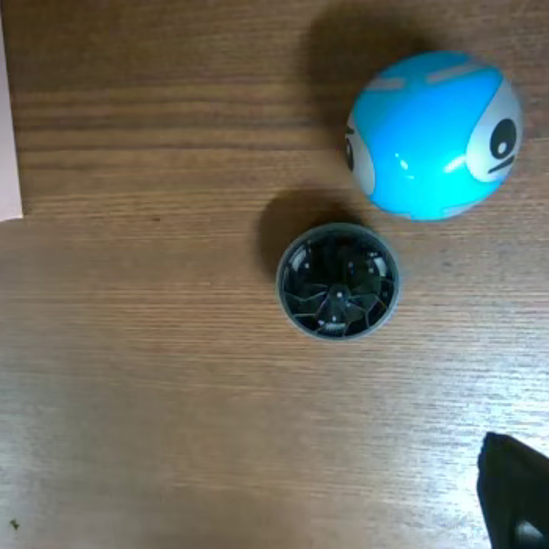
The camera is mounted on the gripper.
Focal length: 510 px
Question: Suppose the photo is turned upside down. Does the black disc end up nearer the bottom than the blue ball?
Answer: no

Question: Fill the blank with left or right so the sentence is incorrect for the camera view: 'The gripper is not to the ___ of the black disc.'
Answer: left

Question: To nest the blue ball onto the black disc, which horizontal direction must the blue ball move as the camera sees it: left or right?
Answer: left

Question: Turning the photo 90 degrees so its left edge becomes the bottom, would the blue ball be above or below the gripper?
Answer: above

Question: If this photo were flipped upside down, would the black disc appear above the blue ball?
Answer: yes

